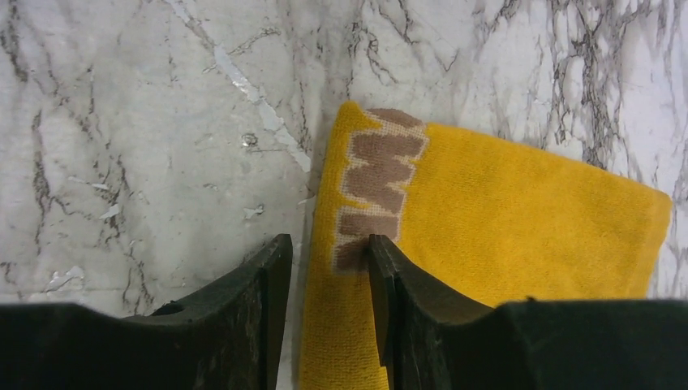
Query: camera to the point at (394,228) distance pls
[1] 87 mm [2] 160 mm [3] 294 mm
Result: 2
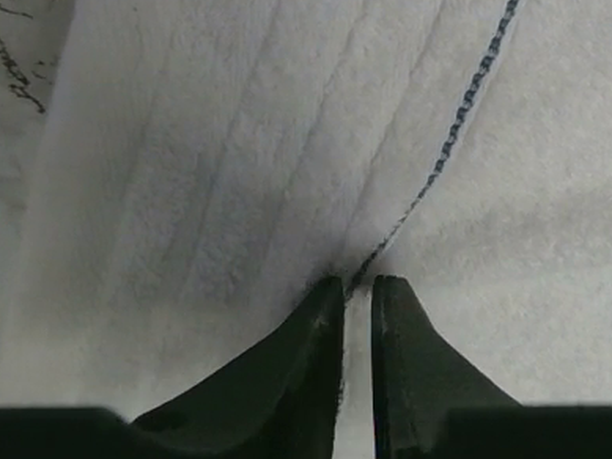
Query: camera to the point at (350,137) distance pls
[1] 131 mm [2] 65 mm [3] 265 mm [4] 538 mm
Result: 1
